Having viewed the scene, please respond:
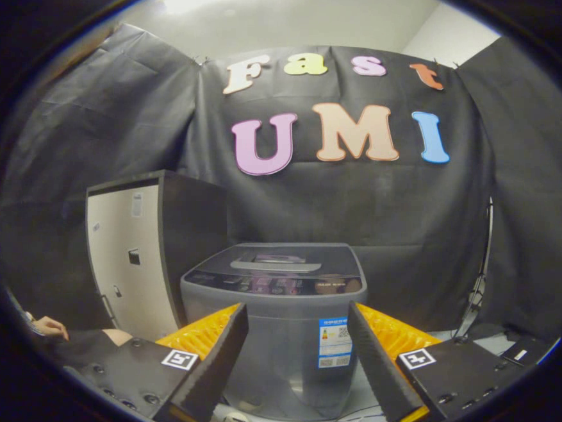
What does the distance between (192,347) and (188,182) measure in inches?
19.03

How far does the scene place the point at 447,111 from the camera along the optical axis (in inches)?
27.40

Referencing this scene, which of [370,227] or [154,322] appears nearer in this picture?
[154,322]

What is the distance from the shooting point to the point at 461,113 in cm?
67.4

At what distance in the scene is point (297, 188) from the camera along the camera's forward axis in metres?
0.853

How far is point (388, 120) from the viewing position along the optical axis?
769 millimetres

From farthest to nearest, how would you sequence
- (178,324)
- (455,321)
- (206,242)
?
(455,321) → (206,242) → (178,324)

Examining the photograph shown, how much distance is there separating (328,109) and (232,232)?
765mm

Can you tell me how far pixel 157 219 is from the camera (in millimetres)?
398

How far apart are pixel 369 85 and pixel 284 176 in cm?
68.7

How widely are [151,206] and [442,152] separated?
109.4 centimetres

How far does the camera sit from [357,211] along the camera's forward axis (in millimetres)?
798

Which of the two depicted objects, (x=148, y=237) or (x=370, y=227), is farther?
(x=370, y=227)

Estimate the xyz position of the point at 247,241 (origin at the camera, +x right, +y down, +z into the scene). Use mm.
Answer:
(-151, 153, 921)

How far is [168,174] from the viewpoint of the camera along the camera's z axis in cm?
41.3

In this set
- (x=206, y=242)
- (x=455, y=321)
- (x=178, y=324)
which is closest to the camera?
(x=178, y=324)

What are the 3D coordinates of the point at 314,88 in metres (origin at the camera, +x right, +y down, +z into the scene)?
(0.140, -0.684, 0.848)

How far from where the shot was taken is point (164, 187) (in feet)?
1.311

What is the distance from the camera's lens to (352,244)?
0.804 meters

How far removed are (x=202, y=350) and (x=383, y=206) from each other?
0.839 meters

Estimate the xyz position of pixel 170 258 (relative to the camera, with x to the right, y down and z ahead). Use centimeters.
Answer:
(-25.2, 11.7, 41.7)

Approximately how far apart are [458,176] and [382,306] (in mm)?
776
